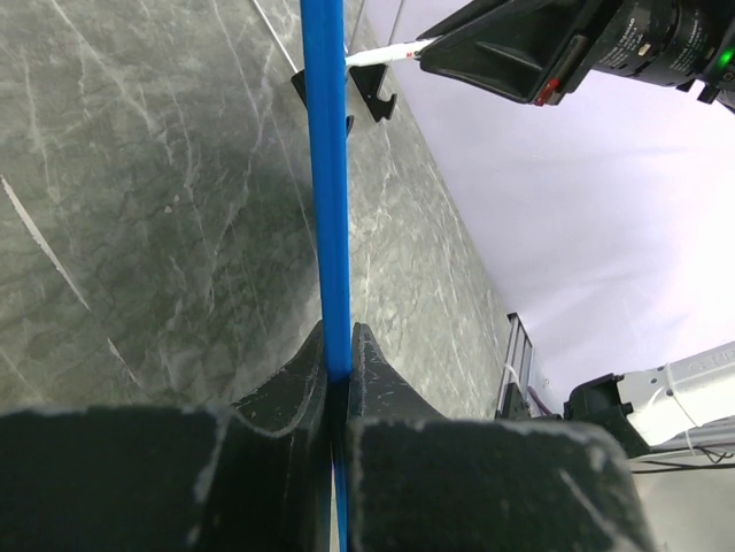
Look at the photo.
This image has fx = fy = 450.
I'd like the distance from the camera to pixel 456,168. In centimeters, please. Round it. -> Pixel 456,168 sits 73 centimeters from the camera.
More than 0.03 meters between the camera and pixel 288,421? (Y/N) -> Y
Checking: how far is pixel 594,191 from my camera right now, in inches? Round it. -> Pixel 594,191 is at a depth of 27 inches.
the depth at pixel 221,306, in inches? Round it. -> Measured from the camera, pixel 221,306 is 10 inches away.
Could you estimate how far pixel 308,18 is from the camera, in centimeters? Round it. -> From where the picture was taken, pixel 308,18 is about 7 centimeters away.
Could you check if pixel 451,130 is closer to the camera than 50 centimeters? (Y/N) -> N
